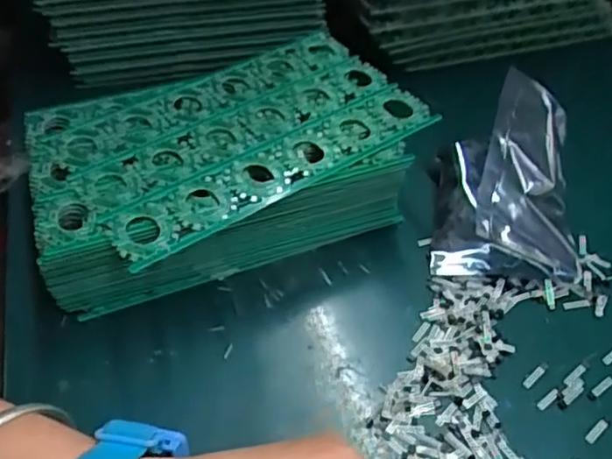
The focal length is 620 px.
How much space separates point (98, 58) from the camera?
1.590ft

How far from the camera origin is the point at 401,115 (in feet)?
1.286

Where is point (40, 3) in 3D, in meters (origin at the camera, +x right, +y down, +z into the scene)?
(-0.190, -0.162, 0.446)

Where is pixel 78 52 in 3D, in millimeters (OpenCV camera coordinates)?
(-175, -136, 479)

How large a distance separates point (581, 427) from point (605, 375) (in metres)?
0.035

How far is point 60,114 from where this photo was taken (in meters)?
0.382

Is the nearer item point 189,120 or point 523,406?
point 523,406

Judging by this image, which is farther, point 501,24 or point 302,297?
point 501,24

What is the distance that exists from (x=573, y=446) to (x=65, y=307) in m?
0.273

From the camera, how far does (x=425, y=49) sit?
19.99 inches

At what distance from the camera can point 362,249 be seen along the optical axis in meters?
0.387

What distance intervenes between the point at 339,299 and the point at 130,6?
0.920 ft

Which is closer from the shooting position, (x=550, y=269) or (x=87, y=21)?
(x=550, y=269)

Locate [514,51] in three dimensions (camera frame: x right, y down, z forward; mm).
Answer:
(180, -154, 537)

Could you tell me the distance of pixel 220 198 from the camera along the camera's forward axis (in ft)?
1.096

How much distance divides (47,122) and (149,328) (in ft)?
0.468

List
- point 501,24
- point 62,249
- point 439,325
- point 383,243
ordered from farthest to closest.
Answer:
point 501,24, point 383,243, point 439,325, point 62,249

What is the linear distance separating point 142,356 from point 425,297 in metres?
0.163

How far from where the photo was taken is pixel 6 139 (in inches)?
17.60

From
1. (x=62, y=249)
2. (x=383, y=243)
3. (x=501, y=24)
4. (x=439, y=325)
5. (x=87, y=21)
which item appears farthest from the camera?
(x=501, y=24)

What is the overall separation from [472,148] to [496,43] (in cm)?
16.1

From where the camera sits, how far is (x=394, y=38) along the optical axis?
0.492 metres

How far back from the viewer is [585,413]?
0.312 meters
